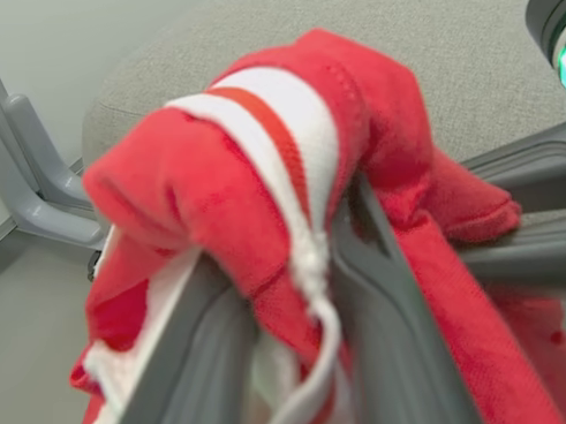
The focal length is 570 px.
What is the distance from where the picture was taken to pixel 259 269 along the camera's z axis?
7.4cm

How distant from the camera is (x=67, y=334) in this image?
0.761 metres

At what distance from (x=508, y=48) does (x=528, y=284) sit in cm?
39.0

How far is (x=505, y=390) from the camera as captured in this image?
82 mm

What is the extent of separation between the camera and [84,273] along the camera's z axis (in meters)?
0.833

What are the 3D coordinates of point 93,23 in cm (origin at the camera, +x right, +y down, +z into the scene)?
(-31.4, -31.2, 90.7)

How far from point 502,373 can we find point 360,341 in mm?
26

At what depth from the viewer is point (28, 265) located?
86.8 cm

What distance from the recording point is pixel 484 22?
488 millimetres

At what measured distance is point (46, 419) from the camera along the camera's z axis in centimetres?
67.2

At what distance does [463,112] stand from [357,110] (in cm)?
35.7

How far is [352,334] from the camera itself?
0.073 metres

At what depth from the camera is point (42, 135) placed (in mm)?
843

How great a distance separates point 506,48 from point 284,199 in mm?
441

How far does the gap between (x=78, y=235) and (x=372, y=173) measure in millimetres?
772

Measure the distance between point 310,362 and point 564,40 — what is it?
0.138 m

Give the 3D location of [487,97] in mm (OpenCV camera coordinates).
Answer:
(156, -87, 422)

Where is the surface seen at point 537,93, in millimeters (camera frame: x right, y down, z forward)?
(191, -88, 414)
